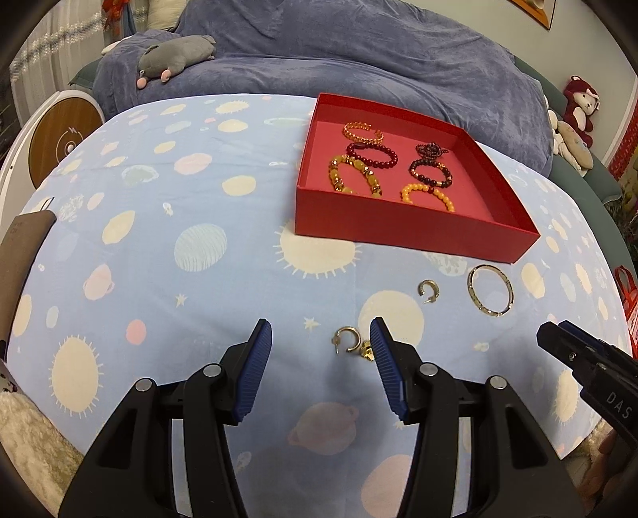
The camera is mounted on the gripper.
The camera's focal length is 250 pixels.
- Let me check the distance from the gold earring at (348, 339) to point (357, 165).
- ~19.4 cm
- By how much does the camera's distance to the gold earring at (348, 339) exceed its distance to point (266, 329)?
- ~4.2 cm
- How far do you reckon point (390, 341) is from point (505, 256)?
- ~19.6 cm
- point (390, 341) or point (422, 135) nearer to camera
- point (390, 341)
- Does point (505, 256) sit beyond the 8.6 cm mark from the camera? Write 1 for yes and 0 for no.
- 1
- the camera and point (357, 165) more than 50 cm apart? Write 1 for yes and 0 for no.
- 0
